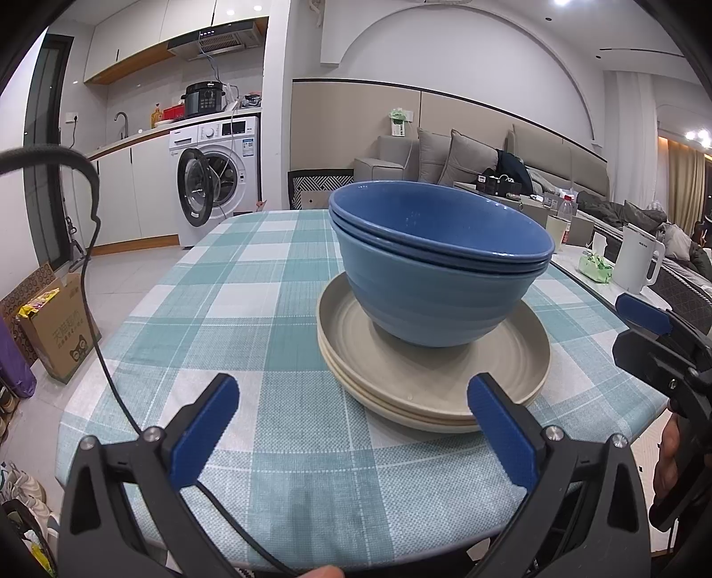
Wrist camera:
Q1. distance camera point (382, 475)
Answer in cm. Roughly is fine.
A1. 13 cm from the camera.

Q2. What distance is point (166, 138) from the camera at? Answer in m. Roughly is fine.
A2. Around 1.28 m.

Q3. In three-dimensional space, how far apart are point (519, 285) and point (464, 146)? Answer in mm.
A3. Just about 1867 mm.

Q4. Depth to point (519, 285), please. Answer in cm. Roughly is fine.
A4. 13 cm from the camera.

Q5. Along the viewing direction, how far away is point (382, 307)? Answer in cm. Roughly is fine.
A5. It's 17 cm away.

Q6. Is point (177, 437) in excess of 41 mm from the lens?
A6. yes

